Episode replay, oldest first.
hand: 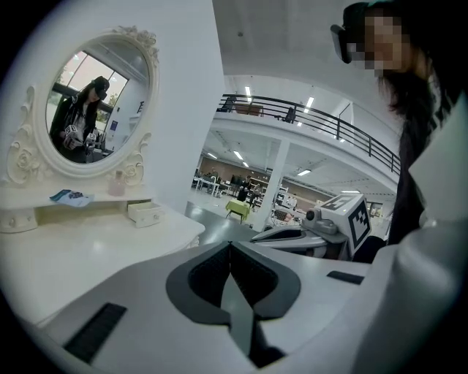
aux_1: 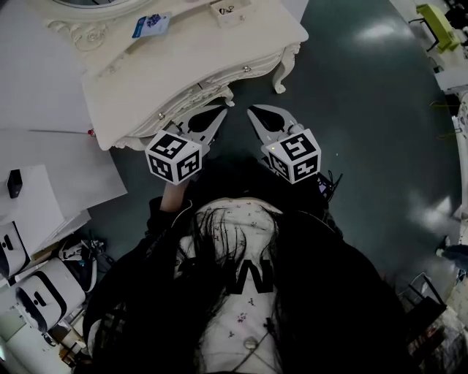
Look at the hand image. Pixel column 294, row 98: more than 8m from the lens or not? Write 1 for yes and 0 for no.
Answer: 0
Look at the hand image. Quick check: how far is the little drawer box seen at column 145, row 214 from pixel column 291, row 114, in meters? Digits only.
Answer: 3.79
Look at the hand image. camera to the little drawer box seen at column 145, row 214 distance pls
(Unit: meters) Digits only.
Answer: 0.38
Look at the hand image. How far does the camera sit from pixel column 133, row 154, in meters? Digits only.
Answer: 0.43
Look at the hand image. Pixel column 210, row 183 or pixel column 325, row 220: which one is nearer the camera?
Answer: pixel column 325, row 220
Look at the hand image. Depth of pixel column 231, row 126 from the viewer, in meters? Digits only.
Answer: 2.84
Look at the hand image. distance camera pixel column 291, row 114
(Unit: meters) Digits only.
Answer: 2.65
